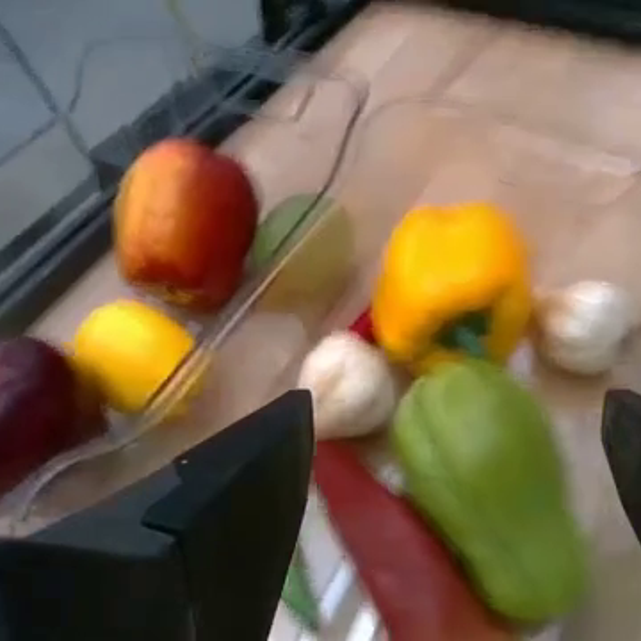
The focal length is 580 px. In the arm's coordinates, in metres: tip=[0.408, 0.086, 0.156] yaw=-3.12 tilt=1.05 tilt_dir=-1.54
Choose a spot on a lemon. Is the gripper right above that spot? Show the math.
Lemon: at (129, 349)
Going straight down, the gripper lands at: (439, 604)
Error right in the image ~ -0.139 m
Error up in the image ~ 0.104 m
Image right, in the arm's axes = (cos(yaw), sin(yaw)) = (cos(-3.12), sin(-3.12)) = (-1.000, -0.022)
Image up, in the arm's axes = (-sin(yaw), cos(yaw)) = (0.022, -1.000)
Move = error right * image right + error up * image up = -0.139 * (-1.000, -0.022) + 0.104 * (0.022, -1.000) = (0.141, -0.101) m
Target = tip + move = (0.408, 0.086) + (0.141, -0.101) = (0.549, -0.015) m
Distance to move = sqrt(0.141**2 + (-0.101)**2) = 0.173 m
Lined up (within 0.02 m)? 0.173 >= 0.02, so no
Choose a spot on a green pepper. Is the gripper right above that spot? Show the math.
Green pepper: at (490, 485)
Going straight down, the gripper lands at: (439, 604)
Error right in the image ~ 0.019 m
Error up in the image ~ 0.035 m
Image right, in the arm's axes = (cos(yaw), sin(yaw)) = (cos(-3.12), sin(-3.12)) = (-1.000, -0.022)
Image up, in the arm's axes = (-sin(yaw), cos(yaw)) = (0.022, -1.000)
Move = error right * image right + error up * image up = 0.019 * (-1.000, -0.022) + 0.035 * (0.022, -1.000) = (-0.018, -0.035) m
Target = tip + move = (0.408, 0.086) + (-0.018, -0.035) = (0.390, 0.051) m
Distance to move = sqrt((-0.018)**2 + (-0.035)**2) = 0.039 m
Lined up (within 0.02 m)? 0.039 >= 0.02, so no
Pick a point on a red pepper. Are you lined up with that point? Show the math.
Red pepper: at (387, 545)
Going straight down, the gripper lands at: (439, 604)
Error right in the image ~ -0.020 m
Error up in the image ~ 0.020 m
Image right, in the arm's axes = (cos(yaw), sin(yaw)) = (cos(-3.12), sin(-3.12)) = (-1.000, -0.022)
Image up, in the arm's axes = (-sin(yaw), cos(yaw)) = (0.022, -1.000)
Move = error right * image right + error up * image up = -0.020 * (-1.000, -0.022) + 0.020 * (0.022, -1.000) = (0.020, -0.020) m
Target = tip + move = (0.408, 0.086) + (0.020, -0.020) = (0.428, 0.066) m
Distance to move = sqrt(0.020**2 + (-0.020)**2) = 0.028 m
Lined up (within 0.02 m)? 0.028 >= 0.02, so no
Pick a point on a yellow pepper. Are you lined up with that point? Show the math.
Yellow pepper: at (449, 276)
Going straight down, the gripper lands at: (439, 604)
Error right in the image ~ 0.007 m
Error up in the image ~ 0.123 m
Image right, in the arm's axes = (cos(yaw), sin(yaw)) = (cos(-3.12), sin(-3.12)) = (-1.000, -0.022)
Image up, in the arm's axes = (-sin(yaw), cos(yaw)) = (0.022, -1.000)
Move = error right * image right + error up * image up = 0.007 * (-1.000, -0.022) + 0.123 * (0.022, -1.000) = (-0.004, -0.123) m
Target = tip + move = (0.408, 0.086) + (-0.004, -0.123) = (0.404, -0.037) m
Distance to move = sqrt((-0.004)**2 + (-0.123)**2) = 0.123 m
Lined up (within 0.02 m)? 0.123 >= 0.02, so no
